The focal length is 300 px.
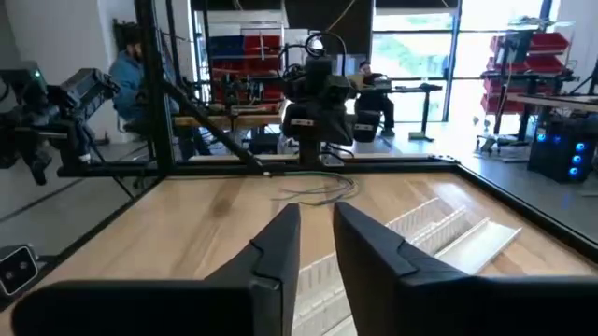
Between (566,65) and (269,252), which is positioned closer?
(269,252)

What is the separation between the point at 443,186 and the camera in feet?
2.17

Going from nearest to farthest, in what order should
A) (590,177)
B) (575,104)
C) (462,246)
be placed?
(462,246) < (575,104) < (590,177)

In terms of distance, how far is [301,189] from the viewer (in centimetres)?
67.0

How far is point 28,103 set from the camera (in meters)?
0.55

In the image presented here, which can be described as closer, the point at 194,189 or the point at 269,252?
the point at 269,252

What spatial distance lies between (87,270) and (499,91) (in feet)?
13.79

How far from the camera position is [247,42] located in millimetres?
1934

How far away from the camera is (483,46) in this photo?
3.62 meters

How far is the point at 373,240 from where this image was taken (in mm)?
75

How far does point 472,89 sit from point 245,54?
3.07 m

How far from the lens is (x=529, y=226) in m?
0.49

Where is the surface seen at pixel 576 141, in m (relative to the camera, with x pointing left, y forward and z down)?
(-2.461, 2.659, -0.242)

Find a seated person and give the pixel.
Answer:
(131, 70)

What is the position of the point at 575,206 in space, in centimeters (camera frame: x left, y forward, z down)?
(-210.6, 228.3, 29.0)

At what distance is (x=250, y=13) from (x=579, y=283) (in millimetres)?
3348

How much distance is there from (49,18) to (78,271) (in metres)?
3.90

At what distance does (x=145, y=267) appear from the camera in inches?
16.03
